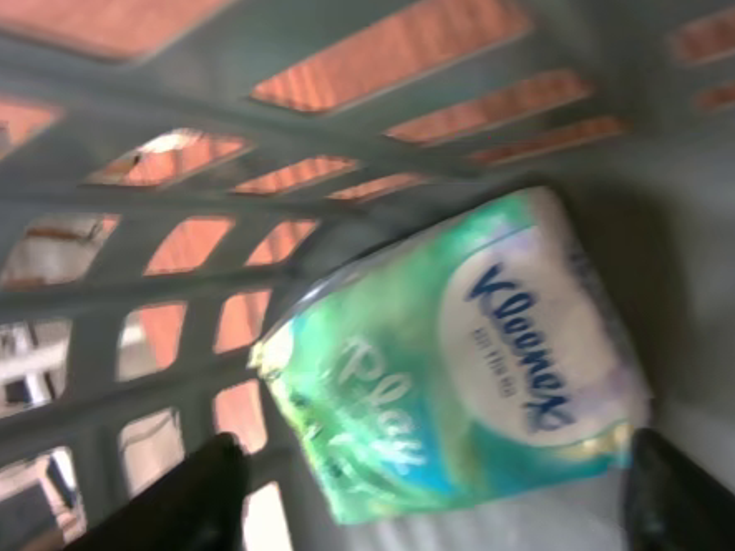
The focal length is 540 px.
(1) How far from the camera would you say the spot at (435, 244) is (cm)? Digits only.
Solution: 13.1
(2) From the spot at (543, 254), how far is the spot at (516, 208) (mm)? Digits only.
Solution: 12
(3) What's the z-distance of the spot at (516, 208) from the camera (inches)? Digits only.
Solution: 4.8
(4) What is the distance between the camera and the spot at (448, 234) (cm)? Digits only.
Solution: 12.9
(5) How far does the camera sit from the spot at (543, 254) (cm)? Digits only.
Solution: 11.8
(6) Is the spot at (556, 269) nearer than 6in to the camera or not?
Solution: yes
